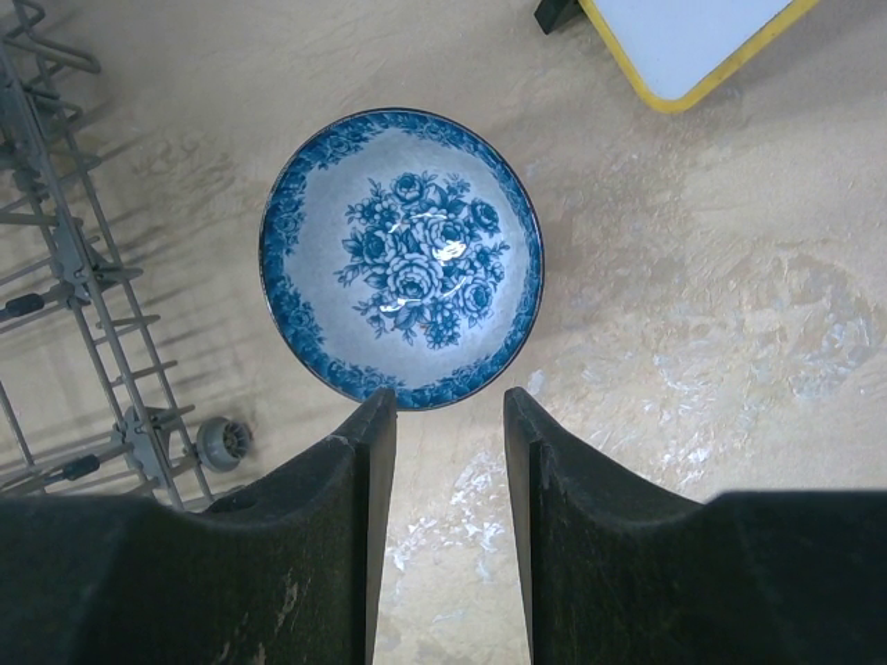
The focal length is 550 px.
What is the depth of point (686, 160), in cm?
27.8
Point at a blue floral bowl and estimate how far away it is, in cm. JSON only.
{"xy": [402, 241], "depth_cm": 25.6}
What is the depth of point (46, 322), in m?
0.392
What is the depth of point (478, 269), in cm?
24.9
